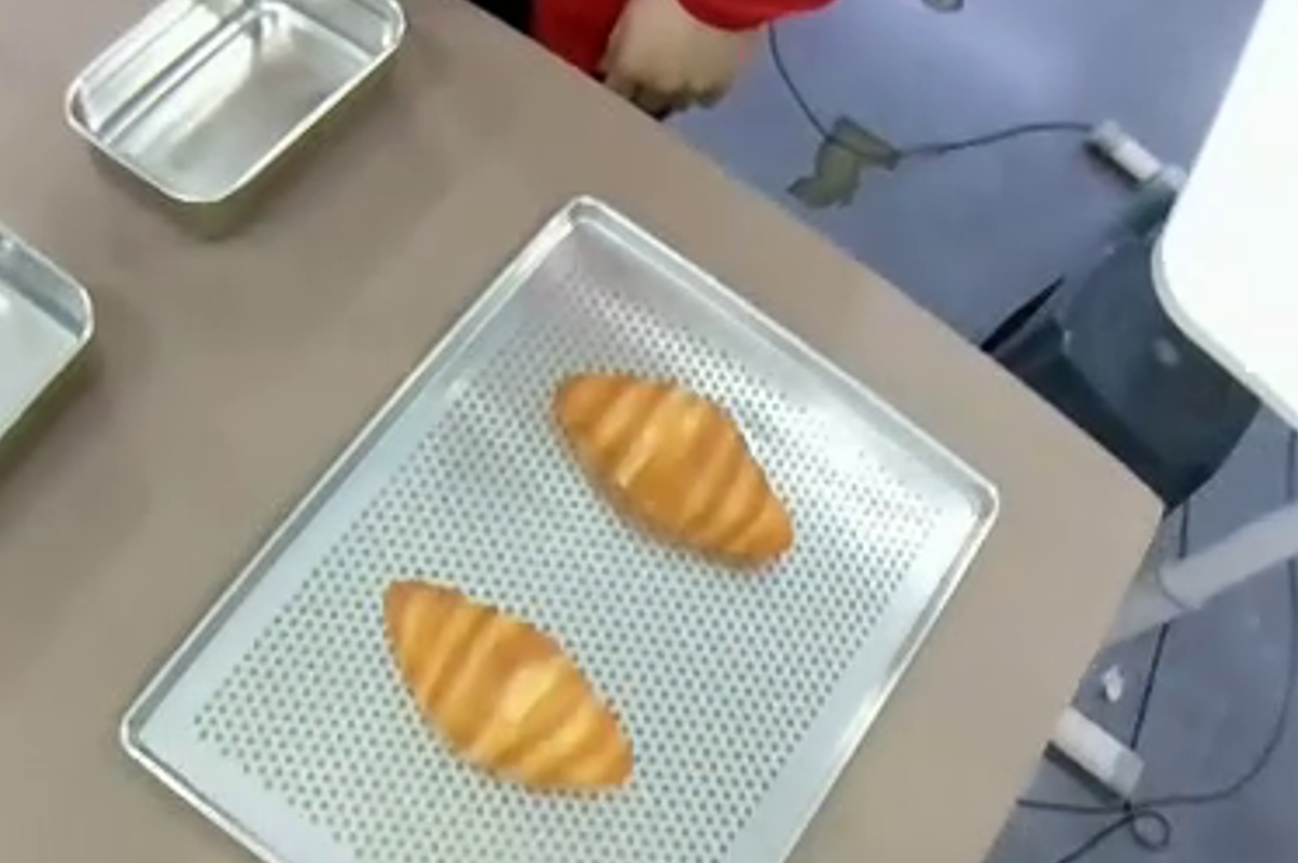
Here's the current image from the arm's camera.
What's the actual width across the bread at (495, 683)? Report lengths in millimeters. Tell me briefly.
About 68 millimeters.
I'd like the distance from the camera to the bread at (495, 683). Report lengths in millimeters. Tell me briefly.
Approximately 590 millimeters.
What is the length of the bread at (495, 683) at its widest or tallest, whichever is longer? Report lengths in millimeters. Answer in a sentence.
I'd say 141 millimeters.
